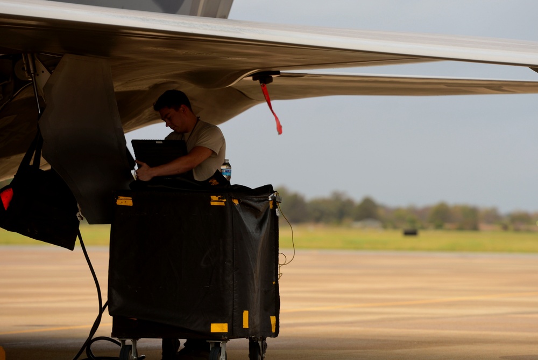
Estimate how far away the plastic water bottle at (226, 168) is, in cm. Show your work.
Opposite edges: (227, 159), (227, 180)
Real size ≈ 20.0 cm
Apparent size = 180 - 159 = 21 px
Focal length ≈ 1630 px
Distance from the camera = focal length × real size / apparent size = 1630 × 20.0 / 21 = 1552.4 cm
